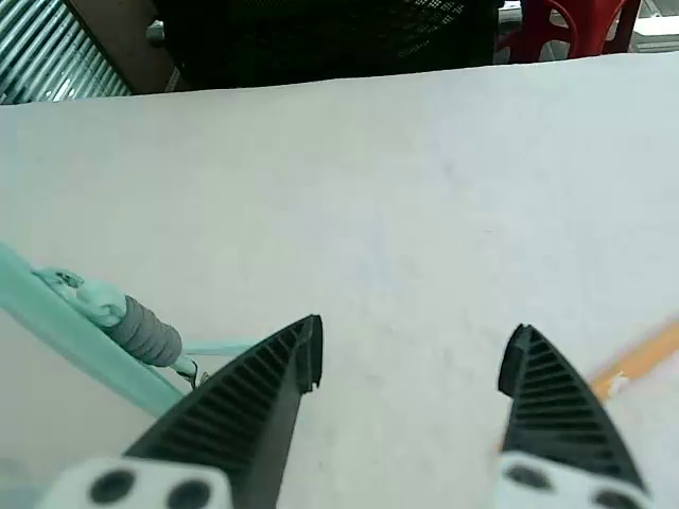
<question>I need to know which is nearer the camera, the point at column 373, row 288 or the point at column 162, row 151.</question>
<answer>The point at column 373, row 288 is nearer the lens.</answer>
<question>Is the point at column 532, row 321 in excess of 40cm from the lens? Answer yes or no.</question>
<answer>No</answer>
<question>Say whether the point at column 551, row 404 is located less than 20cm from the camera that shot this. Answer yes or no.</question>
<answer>Yes</answer>
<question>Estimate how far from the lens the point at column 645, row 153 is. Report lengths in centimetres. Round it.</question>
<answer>The depth is 34cm.</answer>
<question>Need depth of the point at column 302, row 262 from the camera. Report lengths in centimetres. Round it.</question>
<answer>31cm from the camera.</answer>
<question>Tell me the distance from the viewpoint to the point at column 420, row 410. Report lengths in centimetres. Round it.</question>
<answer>It's about 25cm away.</answer>
